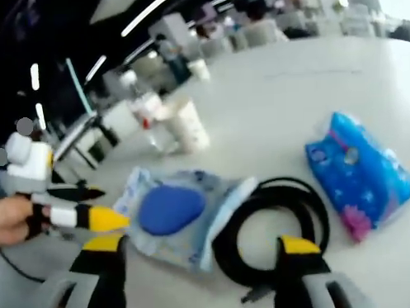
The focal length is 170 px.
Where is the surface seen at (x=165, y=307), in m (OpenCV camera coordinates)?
(-0.037, 0.151, 0.120)

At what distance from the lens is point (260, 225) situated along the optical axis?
156 mm

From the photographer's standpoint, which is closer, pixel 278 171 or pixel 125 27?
pixel 278 171

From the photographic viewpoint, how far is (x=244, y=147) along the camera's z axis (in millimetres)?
258

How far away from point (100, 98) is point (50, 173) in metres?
4.727

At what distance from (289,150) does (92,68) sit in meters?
5.003

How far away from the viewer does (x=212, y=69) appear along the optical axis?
82.7cm

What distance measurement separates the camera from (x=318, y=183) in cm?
15.7

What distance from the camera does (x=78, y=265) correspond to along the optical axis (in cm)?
5.9

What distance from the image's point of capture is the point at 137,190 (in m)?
0.275

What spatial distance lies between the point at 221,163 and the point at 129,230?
164mm

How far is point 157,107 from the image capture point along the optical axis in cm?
30.8

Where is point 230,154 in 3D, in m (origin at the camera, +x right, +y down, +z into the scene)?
(0.038, 0.000, 0.261)

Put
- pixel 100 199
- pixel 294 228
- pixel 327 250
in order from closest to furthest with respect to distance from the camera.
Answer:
pixel 327 250 < pixel 294 228 < pixel 100 199

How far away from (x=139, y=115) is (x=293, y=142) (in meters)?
0.255

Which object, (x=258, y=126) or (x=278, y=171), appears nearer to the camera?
(x=278, y=171)

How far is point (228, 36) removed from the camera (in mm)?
2855

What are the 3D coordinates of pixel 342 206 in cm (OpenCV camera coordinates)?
(12.5, 4.5, 11.7)

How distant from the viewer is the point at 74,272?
0.052m

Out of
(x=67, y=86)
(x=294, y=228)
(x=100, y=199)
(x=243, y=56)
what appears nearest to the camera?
(x=294, y=228)

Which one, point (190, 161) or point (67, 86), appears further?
point (67, 86)

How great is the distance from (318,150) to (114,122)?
201.2 centimetres

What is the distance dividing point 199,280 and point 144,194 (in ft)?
0.550
